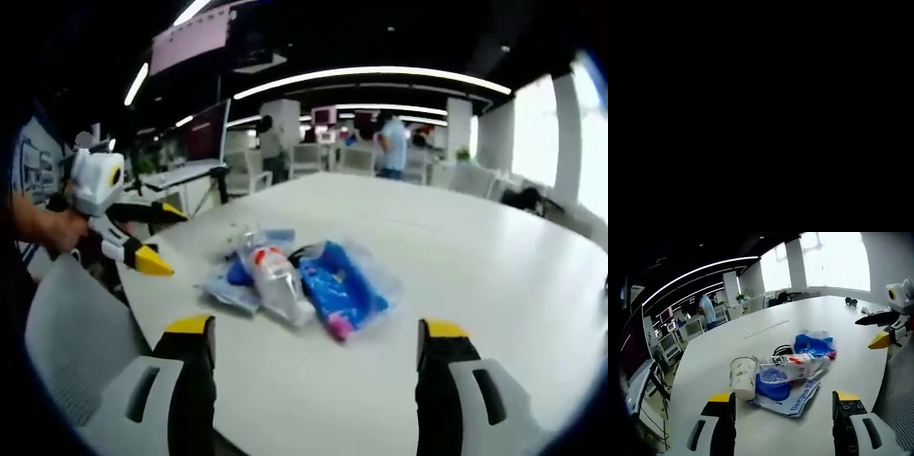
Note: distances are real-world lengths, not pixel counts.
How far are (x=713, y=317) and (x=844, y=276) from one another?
3148mm

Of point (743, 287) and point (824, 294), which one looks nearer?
point (824, 294)

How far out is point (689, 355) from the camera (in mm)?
571

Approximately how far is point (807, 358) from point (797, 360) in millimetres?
25

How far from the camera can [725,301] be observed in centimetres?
543.2

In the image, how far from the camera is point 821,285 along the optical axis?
2.16 metres

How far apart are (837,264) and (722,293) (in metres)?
5.57

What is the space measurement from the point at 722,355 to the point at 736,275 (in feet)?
20.02

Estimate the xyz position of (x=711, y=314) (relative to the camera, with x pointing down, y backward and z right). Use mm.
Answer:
(-707, -2292, -1291)

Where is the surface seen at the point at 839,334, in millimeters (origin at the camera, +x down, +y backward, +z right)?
(-46, -384, 316)

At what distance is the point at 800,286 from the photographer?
106.00 inches

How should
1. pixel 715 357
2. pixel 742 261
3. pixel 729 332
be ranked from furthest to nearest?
pixel 742 261, pixel 729 332, pixel 715 357

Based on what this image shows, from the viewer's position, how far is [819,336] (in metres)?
0.32

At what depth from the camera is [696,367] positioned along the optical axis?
41.9 centimetres

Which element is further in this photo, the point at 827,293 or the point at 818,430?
the point at 827,293

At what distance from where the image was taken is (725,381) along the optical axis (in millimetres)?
300

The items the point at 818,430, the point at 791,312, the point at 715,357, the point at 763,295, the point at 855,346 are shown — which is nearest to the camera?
the point at 818,430

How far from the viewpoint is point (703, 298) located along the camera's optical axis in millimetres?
2057

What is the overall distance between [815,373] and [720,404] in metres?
0.23

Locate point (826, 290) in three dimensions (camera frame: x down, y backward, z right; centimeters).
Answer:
(-132.2, -207.4, 143.1)

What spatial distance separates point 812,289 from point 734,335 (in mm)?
2660

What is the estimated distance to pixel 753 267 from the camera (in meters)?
4.34

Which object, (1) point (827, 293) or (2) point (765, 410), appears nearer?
(2) point (765, 410)
